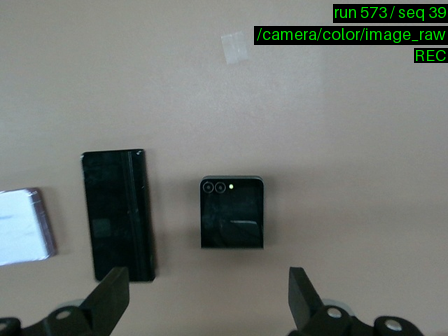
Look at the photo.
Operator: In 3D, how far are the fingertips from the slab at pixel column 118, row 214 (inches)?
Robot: Approximately 7.3 inches.
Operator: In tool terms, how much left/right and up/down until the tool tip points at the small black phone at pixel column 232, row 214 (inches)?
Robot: Move 0.7 inches right and 0.1 inches up.
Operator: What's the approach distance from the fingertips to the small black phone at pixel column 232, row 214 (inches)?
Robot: It's 5.4 inches.
